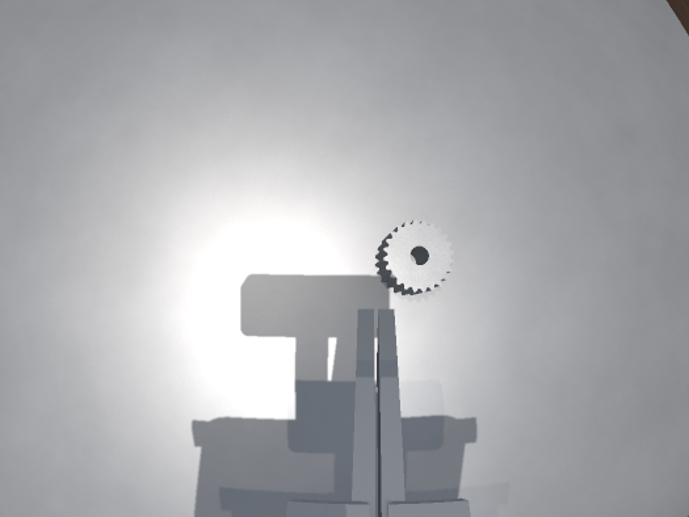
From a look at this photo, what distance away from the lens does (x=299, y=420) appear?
0.199 m

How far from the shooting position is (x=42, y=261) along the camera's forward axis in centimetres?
19.5

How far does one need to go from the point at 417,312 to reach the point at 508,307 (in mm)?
50

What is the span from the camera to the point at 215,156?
0.213 meters

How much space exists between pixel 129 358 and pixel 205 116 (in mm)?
130

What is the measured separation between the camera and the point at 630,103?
0.814 ft

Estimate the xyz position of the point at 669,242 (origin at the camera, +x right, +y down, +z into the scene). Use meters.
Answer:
(0.216, -0.007, 0.235)

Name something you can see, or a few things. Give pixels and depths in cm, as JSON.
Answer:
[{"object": "gear", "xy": [424, 252], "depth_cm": 19.8}]

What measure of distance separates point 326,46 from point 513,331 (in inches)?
7.39

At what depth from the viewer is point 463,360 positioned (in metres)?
0.211

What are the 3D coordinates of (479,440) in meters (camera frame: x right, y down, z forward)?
(0.069, 0.095, 0.206)

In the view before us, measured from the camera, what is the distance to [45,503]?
0.578 ft

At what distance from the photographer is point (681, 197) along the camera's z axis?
242mm

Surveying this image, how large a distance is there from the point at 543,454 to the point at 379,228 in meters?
0.154

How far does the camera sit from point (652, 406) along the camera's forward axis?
21.8 cm
